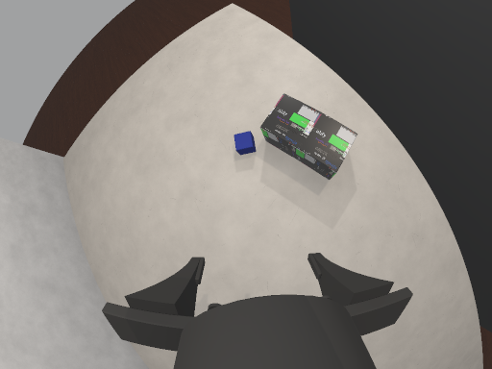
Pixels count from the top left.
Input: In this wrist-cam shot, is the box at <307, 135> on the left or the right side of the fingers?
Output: Easy: right.
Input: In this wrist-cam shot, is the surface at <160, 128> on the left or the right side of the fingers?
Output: Easy: left.
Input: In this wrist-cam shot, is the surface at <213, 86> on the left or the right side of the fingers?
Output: Easy: left.
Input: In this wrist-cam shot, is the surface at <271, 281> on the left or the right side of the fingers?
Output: Easy: right.
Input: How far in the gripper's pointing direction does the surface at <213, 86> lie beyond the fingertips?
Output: 39.4 cm forward.
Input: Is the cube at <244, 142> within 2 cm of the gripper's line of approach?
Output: nope
